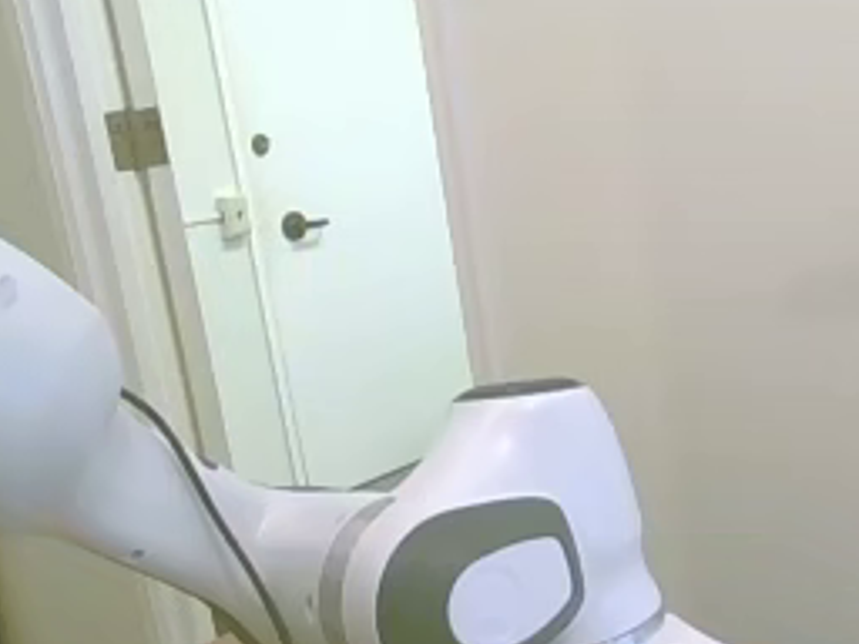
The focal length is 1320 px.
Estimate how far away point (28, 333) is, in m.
0.46
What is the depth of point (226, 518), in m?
0.64
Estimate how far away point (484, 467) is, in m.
0.61
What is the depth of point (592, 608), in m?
0.65
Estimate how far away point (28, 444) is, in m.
0.46
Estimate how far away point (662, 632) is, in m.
0.67
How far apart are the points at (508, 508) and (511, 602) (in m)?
0.04
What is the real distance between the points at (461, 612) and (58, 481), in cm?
17.9
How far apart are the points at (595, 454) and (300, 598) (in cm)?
15.7
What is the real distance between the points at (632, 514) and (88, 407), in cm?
28.0
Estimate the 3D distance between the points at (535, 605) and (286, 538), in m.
0.13
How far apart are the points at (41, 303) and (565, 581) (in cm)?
26.3
